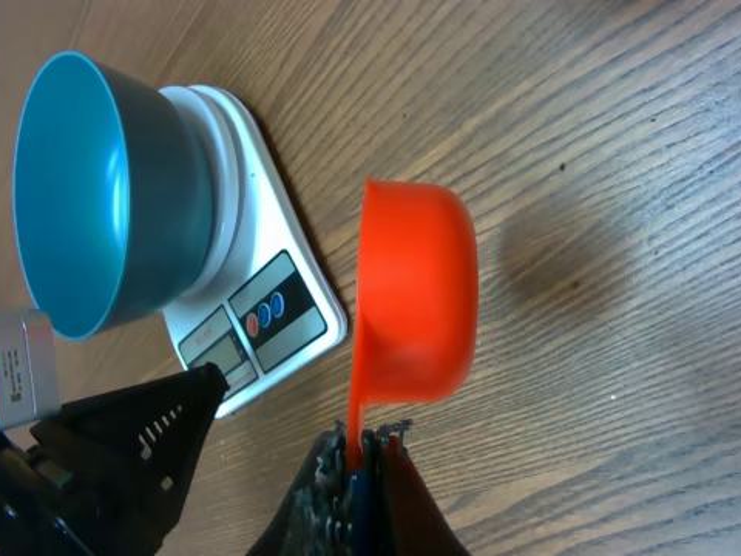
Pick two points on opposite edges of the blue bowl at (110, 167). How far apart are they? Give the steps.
Real size ≈ 13.5 cm
Edges: (113, 70), (113, 325)
Apparent size = 325 - 70 = 255 px
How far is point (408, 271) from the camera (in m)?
0.115
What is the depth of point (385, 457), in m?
0.079
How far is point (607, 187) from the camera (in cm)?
20.6
